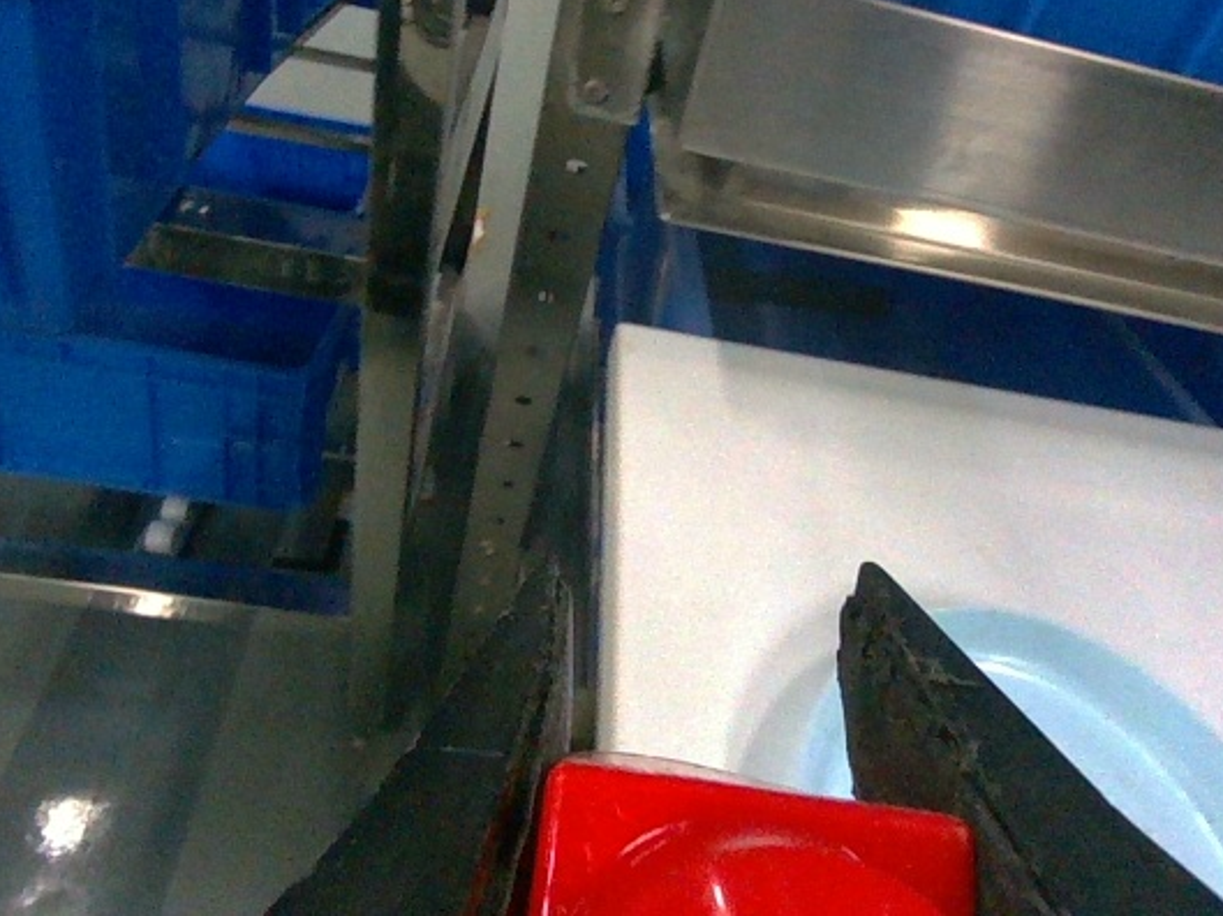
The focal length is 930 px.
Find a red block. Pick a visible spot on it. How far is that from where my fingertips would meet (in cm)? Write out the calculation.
Where the fingertips would meet: at (706, 594), depth ≈ 10.1 cm
Red block: at (745, 859), depth ≈ 6.5 cm
Ahead = object depth - fingertip depth = 6.5 - 10.1 = -3.6 cm
Right of the fingertips ≈ -0.1 cm
Down from the fingertips ≈ 1.0 cm
Total distance = √(ahead² + right² + down²) = √((-3.6)² + (-0.1)² + 1.0²) = 3.7 cm
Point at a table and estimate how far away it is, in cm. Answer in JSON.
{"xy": [838, 454], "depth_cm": 42.3}
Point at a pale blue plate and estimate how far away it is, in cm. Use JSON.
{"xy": [1115, 732], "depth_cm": 34.7}
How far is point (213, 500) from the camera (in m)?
0.87
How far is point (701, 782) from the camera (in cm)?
6.9
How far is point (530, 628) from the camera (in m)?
0.09
